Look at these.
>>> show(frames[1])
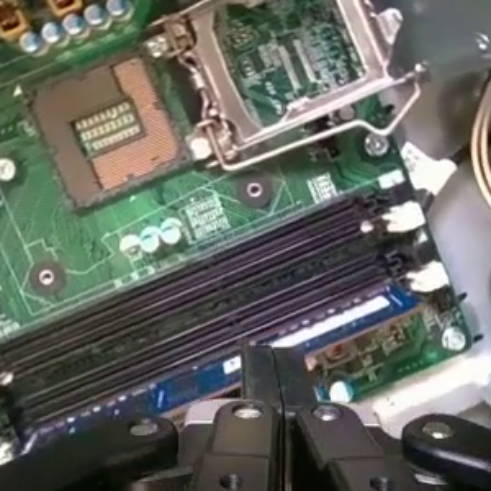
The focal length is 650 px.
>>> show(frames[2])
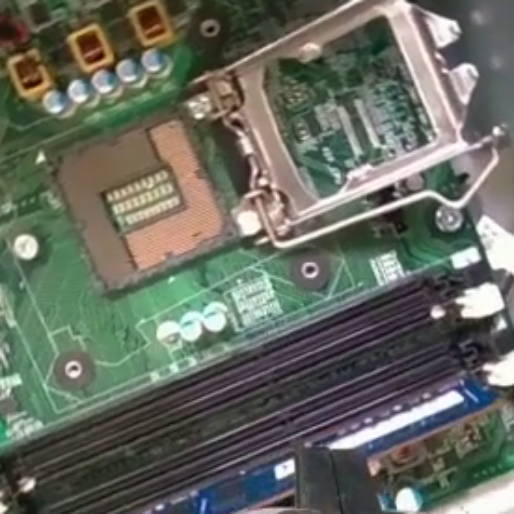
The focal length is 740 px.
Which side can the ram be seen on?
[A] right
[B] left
A
